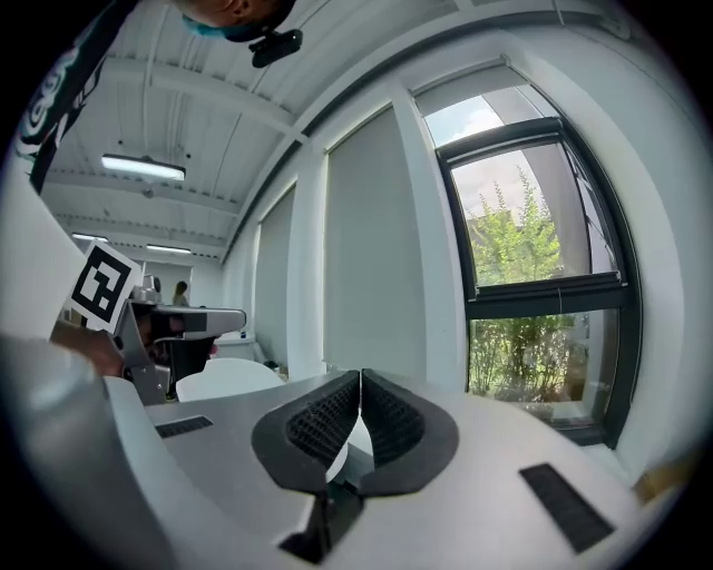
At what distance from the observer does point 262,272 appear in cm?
238.1

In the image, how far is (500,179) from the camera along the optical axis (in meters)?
0.610

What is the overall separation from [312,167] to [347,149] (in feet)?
1.143

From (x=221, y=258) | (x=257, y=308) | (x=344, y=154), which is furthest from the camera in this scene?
(x=221, y=258)

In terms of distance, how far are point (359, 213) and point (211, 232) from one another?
180.55 inches

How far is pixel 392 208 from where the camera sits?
2.866 ft

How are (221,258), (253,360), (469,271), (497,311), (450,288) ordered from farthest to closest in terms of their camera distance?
(221,258)
(253,360)
(469,271)
(497,311)
(450,288)

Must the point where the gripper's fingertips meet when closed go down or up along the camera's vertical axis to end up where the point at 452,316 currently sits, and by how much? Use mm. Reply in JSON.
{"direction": "down", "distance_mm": 42}

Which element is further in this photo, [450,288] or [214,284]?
[214,284]

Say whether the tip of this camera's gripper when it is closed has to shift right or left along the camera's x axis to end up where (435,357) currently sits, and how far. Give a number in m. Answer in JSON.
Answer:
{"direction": "right", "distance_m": 0.272}

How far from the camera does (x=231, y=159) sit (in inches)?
63.32

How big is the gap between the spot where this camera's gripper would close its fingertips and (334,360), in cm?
110.7

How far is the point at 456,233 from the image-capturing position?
0.731m

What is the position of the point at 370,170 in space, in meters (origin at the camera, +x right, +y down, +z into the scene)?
(0.087, -0.782, 1.017)

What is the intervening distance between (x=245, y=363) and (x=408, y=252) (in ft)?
5.136

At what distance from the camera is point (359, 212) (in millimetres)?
1055

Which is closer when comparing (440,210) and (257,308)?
(440,210)

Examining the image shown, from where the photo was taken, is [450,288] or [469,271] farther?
[469,271]

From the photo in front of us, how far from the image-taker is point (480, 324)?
0.659 metres

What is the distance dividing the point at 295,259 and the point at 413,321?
3.124 feet

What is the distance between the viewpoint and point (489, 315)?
597mm

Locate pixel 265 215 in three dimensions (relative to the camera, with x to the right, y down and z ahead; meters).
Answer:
(-1.552, -1.182, 2.515)

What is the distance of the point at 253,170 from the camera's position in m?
1.890

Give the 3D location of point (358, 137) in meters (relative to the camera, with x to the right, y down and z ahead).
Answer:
(0.005, -1.243, 1.143)

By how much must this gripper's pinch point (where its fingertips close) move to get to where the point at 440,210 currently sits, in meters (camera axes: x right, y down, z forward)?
(0.286, -0.303, 0.398)

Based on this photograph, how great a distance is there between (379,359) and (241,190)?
3.185 meters

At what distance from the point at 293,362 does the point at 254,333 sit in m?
1.879
